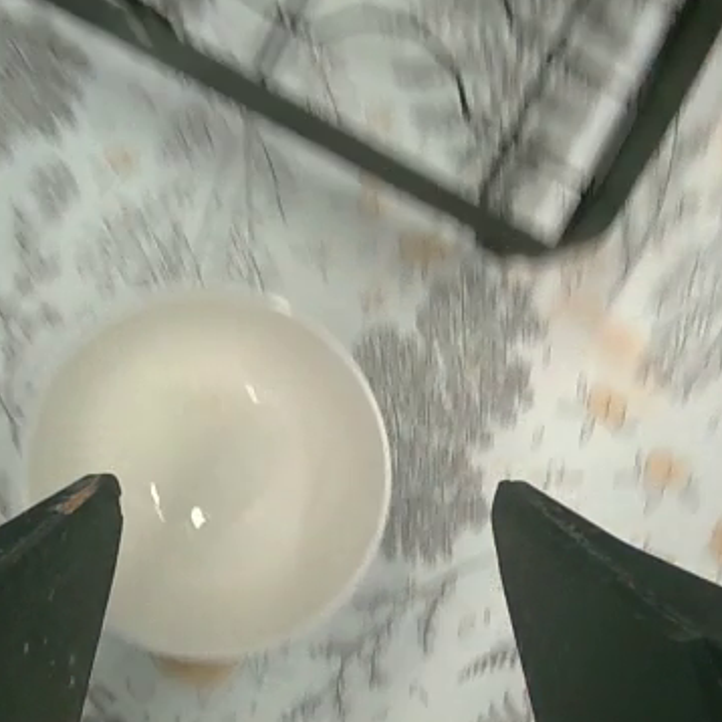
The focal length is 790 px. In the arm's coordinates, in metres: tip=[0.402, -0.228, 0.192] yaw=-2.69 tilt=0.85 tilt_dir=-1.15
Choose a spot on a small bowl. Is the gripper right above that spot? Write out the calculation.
Small bowl: at (236, 428)
Where the gripper would land: (297, 434)
Error right in the picture: about -0.024 m
Error up in the picture: about 0.002 m
Picture right, in the arm's axes = (cos(yaw), sin(yaw)) = (cos(-2.69), sin(-2.69)) = (-0.900, -0.436)
Picture up, in the arm's axes = (-sin(yaw), cos(yaw)) = (0.436, -0.900)
Move = error right * picture right + error up * picture up = -0.024 * (-0.900, -0.436) + 0.002 * (0.436, -0.900) = (0.022, 0.009) m
Target = tip + move = (0.402, -0.228) + (0.022, 0.009) = (0.424, -0.219) m
Distance to move = sqrt(0.022^2 + 0.009^2) = 0.024 m
Lined up (within 0.02 m)? 0.024 >= 0.02, so no
